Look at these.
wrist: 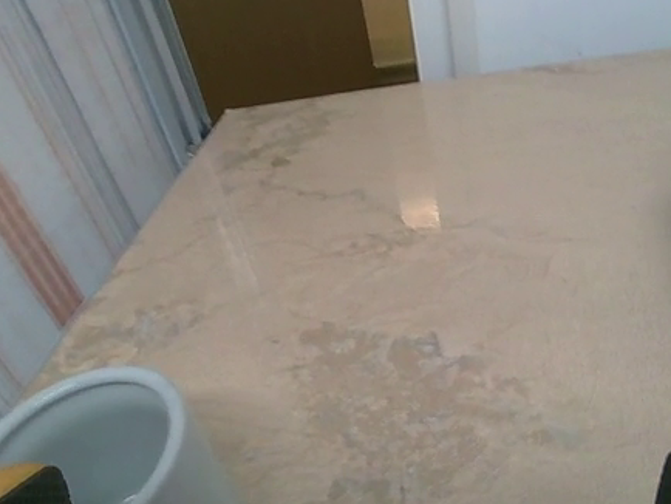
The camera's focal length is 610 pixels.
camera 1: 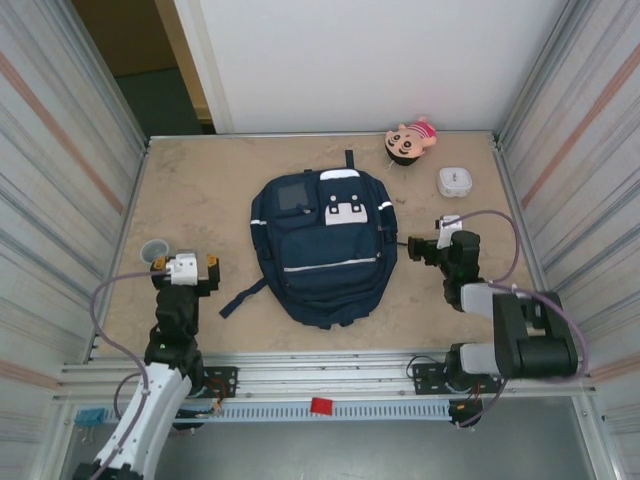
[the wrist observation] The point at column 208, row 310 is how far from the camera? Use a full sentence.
From the lens, the point at column 208, row 310 is about 14.0 inches away.
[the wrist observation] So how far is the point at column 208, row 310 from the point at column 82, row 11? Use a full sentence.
The 3D distance between the point at column 208, row 310 and the point at column 82, row 11 comes to 12.4 inches.
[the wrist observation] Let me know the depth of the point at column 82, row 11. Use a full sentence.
The depth of the point at column 82, row 11 is 20.3 inches.
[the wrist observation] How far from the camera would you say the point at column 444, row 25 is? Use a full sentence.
The depth of the point at column 444, row 25 is 24.7 inches.
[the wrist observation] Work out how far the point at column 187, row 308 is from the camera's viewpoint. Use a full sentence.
The scene depth at the point at column 187, row 308 is 14.2 inches.
